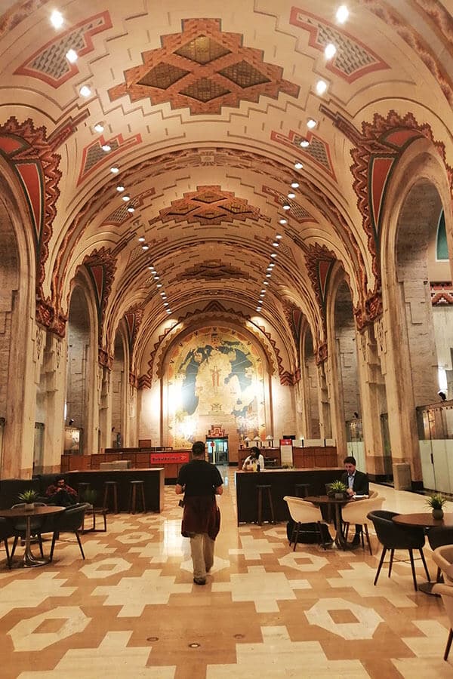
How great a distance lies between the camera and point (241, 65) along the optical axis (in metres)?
9.91

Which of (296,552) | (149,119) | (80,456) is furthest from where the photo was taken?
(80,456)

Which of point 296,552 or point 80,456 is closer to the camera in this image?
point 296,552

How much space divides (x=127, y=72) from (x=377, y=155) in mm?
5216

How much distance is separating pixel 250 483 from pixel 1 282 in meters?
6.90

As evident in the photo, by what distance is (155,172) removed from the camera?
13828mm

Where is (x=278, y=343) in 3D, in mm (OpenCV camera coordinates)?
(2910, 230, 28484)

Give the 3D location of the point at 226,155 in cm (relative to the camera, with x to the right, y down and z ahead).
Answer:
(1, -479, 1333)

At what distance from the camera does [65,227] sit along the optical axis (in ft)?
41.4

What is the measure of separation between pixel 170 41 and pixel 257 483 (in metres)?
7.95

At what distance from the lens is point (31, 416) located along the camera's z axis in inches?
444

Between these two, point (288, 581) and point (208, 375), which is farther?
point (208, 375)

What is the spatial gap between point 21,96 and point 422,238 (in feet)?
28.7

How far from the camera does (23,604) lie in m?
4.43

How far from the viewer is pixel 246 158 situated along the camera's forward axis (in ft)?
43.8

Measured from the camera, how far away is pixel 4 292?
36.6 feet

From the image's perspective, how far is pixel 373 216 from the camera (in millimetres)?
11969

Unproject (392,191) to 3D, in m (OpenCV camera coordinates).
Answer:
(3.62, -3.24, 11.22)

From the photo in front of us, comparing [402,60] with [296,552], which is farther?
[402,60]

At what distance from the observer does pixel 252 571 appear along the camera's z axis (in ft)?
17.8

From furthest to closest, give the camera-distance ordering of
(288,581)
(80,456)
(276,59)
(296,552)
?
(80,456) → (276,59) → (296,552) → (288,581)

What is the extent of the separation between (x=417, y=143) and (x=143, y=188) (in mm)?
7686

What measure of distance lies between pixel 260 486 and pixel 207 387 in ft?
68.1
